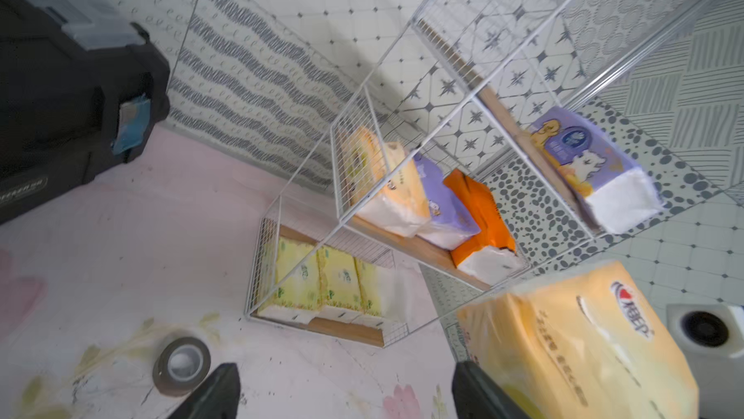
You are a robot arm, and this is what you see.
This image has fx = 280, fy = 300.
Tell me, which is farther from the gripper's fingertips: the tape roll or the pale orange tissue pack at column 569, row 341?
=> The tape roll
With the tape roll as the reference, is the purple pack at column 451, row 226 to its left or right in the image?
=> Right
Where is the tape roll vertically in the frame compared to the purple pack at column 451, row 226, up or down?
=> Down
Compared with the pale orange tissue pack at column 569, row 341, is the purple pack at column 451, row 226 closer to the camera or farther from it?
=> Farther
